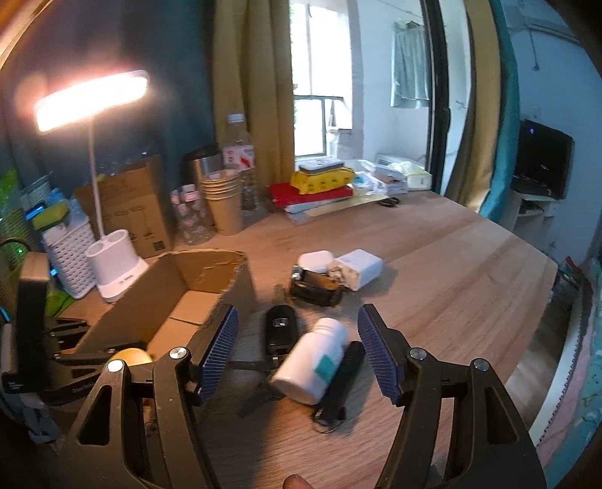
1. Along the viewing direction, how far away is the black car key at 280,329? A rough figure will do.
Looks like 23 centimetres.
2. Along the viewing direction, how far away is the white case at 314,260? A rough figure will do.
Looks like 32 centimetres.
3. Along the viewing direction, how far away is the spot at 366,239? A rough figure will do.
Looks like 39 centimetres.
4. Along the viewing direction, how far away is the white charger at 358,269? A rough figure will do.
Looks like 27 centimetres.
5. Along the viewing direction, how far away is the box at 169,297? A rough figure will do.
Looks like 26 centimetres.
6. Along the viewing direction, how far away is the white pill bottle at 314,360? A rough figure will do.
Looks like 17 centimetres.
